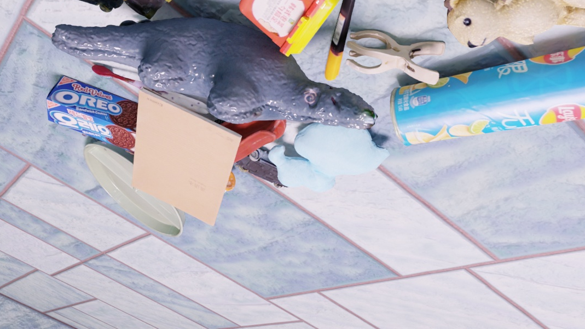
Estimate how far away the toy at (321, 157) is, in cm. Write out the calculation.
Endpoints: (277, 176), (371, 135)
True size ≈ 14.1 cm
Apparent size = √((371 - 277)² + (176 - 135)²) = 103 px
Focal length ≈ 500 px
Depth = focal length × true size / apparent size = 500 × 14.1 / 103 = 68.4 cm
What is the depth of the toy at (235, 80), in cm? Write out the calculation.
Endpoints: (53, 33), (376, 117)
True size ≈ 36.5 cm
Apparent size = √((376 - 53)² + (117 - 33)²) = 334 px
Depth = focal length × true size / apparent size = 500 × 36.5 / 334 = 54.6 cm
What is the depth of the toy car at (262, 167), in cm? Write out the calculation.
Endpoints: (260, 147), (279, 187)
True size ≈ 6.8 cm
Apparent size = √((279 - 260)² + (187 - 147)²) = 44 px
Depth = focal length × true size / apparent size = 500 × 6.8 / 44 = 77.3 cm
